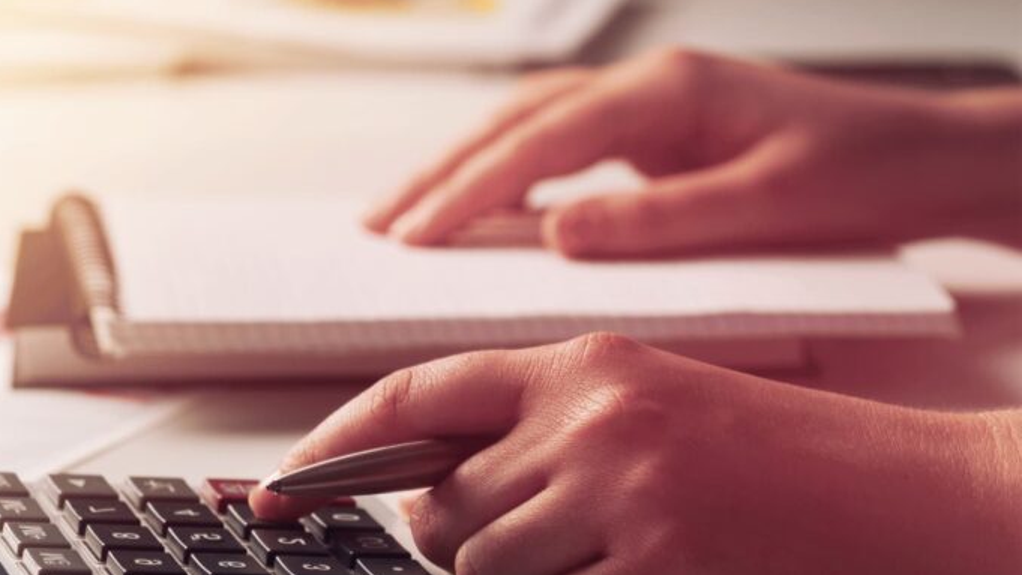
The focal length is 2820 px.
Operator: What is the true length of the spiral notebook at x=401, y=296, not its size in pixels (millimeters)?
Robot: ~211 mm
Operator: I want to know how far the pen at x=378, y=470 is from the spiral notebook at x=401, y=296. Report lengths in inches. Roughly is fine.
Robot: ~5 in
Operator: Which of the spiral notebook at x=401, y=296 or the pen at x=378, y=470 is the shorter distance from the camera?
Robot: The pen
